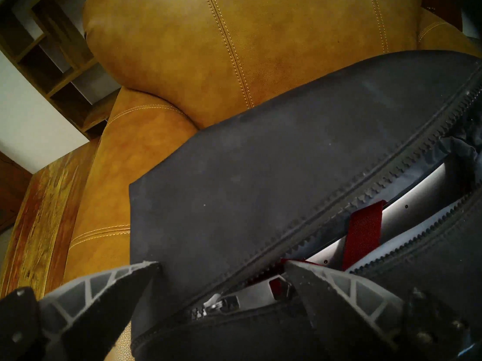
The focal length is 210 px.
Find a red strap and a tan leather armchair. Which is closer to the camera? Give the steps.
Red strap: at (365, 224), depth ≈ 16.9 cm
Tan leather armchair: at (194, 59), depth ≈ 35.4 cm
Compare the depths: 16.9 < 35.4
Closer: red strap
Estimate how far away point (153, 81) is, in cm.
41.0
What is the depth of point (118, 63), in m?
0.403
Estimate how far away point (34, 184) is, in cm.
93.4
